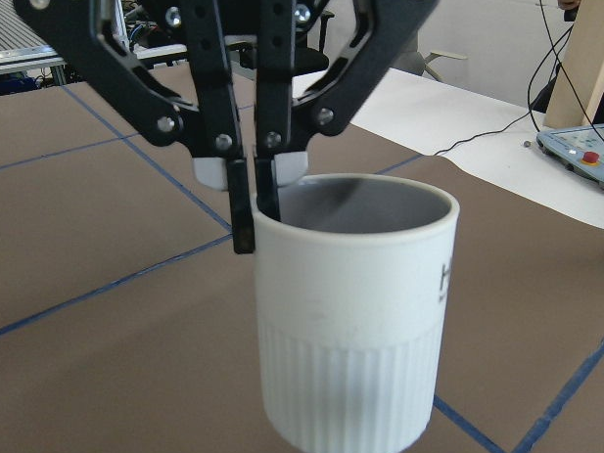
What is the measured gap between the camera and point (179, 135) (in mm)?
156

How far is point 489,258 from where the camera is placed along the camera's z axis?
570mm

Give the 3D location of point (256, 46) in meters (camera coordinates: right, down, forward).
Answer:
(-0.014, -0.058, 0.144)

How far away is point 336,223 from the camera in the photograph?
8.04 inches

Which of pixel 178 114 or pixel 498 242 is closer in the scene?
pixel 178 114

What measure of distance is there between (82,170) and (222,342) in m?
0.460

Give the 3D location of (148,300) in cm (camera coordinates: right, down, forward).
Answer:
(-17.0, 8.2, 50.3)

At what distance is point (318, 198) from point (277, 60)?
7.0 centimetres

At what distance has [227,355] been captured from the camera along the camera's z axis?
0.442m

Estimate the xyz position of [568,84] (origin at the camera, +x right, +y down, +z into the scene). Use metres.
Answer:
(0.669, -0.357, 1.123)

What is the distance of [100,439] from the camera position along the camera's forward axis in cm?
37.0

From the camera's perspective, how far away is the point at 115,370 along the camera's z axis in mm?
426

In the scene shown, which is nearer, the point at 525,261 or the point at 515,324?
the point at 515,324

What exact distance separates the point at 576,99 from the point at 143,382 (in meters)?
1.185

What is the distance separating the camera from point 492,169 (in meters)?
0.992

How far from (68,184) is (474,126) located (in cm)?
98.2

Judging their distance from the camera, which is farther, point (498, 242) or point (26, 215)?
point (26, 215)

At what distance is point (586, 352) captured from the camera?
1.469 ft

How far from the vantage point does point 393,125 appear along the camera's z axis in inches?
47.05

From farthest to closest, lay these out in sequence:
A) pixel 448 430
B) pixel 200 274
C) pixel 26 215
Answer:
pixel 26 215, pixel 200 274, pixel 448 430

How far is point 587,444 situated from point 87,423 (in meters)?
0.415

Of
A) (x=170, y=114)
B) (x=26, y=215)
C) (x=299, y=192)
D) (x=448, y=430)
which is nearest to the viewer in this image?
(x=170, y=114)

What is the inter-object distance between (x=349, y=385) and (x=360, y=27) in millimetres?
126
